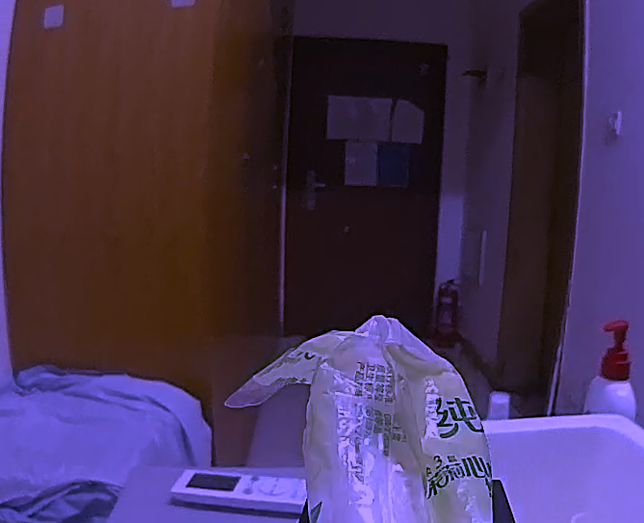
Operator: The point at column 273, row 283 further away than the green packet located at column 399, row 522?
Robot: Yep
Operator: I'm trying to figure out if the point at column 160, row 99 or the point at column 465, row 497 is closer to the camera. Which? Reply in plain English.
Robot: The point at column 465, row 497 is nearer.
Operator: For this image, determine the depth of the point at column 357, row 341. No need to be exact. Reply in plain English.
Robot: It's 113 millimeters away.
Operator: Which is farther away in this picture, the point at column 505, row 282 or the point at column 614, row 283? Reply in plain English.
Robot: The point at column 505, row 282 sits farther back.
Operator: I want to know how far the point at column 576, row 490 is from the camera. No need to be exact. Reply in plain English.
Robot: The depth is 336 millimeters.
